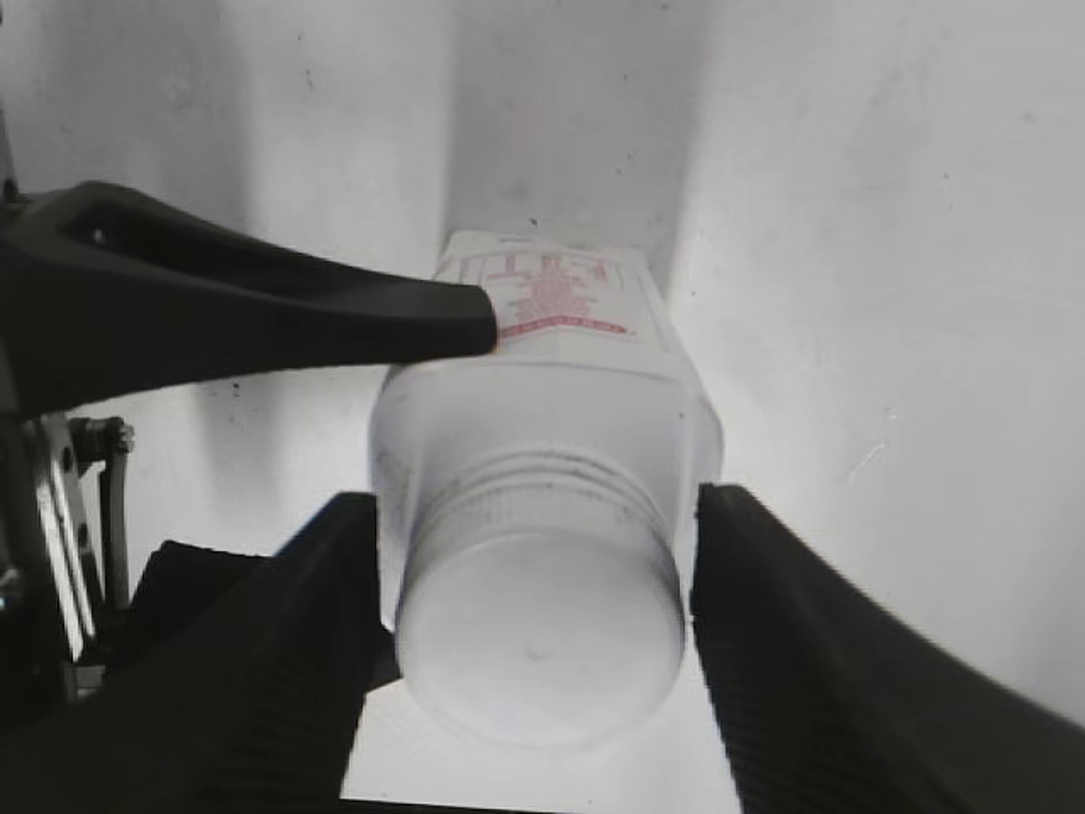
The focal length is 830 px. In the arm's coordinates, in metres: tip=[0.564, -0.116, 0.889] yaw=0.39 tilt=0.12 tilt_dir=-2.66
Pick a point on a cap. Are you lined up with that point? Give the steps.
Cap: at (539, 636)
Going straight down, the gripper lands at: (538, 551)
Gap right in the picture ≈ 0.002 m
Gap up in the picture ≈ -0.001 m
Picture right, in the arm's axes = (cos(yaw), sin(yaw)) = (cos(0.39), sin(0.39)) = (0.925, 0.380)
Picture up, in the arm's axes = (-sin(yaw), cos(yaw)) = (-0.380, 0.925)
Move = gap right * picture right + gap up * picture up = 0.002 * (0.925, 0.380) + (-0.001) * (-0.380, 0.925) = (0.002, 0.000) m
New position = tip + move = (0.564, -0.116) + (0.002, 0.000) = (0.566, -0.116) m
Distance to move = sqrt(0.002^2 + 0.000^2) = 0.002 m
Lined up (within 0.02 m)? 0.002 < 0.02, so yes
